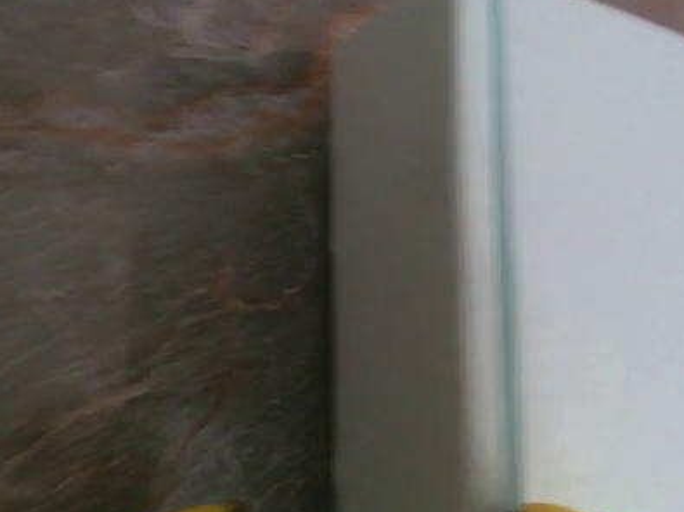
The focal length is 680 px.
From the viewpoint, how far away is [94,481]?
0.299 ft

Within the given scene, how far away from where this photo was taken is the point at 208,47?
4.30 inches

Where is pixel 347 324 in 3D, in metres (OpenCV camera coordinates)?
(0.001, 0.012, 0.118)

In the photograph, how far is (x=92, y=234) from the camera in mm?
93

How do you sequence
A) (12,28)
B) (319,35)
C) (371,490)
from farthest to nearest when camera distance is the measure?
(319,35)
(371,490)
(12,28)

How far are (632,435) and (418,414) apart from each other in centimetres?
3.6

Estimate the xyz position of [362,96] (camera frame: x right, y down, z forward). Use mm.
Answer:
(4, -27, 117)

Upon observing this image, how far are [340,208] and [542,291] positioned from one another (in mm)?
40

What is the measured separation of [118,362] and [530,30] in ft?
0.255

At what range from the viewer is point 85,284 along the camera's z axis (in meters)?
0.092

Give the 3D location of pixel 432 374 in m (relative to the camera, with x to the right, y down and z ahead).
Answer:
(0.013, 0.017, 0.096)

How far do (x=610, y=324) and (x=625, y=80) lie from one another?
43 mm

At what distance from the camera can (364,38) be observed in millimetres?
117

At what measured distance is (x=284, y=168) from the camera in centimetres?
12.1

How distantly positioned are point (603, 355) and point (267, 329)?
55 mm

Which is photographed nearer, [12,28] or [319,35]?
[12,28]

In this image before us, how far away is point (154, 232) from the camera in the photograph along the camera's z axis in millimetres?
100

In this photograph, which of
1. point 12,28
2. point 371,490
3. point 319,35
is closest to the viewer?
point 12,28

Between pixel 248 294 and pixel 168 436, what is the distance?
0.086 feet

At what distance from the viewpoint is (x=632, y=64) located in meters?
0.117

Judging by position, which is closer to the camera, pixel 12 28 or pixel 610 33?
pixel 12 28

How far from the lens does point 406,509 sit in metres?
0.100
